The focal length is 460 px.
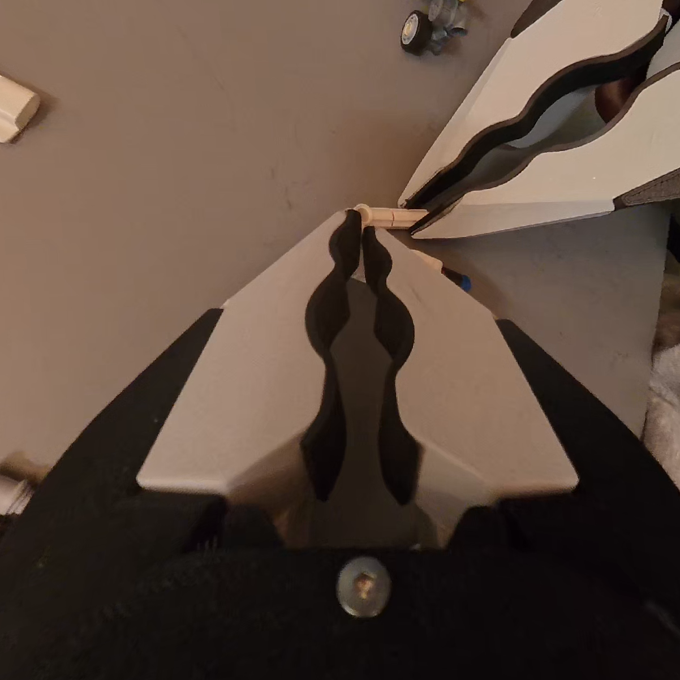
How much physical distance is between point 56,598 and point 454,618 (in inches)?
1.78

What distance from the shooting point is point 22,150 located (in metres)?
0.12

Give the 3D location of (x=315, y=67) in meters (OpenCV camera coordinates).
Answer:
(-0.009, -0.100, 0.152)

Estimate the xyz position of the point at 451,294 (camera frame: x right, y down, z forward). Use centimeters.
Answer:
(2.6, -1.2, 10.1)

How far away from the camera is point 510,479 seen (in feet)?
0.22

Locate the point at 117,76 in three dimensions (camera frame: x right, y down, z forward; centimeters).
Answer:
(-6.4, -7.7, 12.6)

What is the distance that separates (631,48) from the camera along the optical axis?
111 mm

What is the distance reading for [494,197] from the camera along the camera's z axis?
13.4cm

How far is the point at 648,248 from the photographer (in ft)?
0.73

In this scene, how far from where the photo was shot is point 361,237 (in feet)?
0.44

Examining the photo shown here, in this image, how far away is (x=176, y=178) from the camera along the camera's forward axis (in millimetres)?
131

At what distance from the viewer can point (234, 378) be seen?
8.5cm

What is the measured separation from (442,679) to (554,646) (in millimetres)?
12

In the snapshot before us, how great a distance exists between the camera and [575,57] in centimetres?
11.8
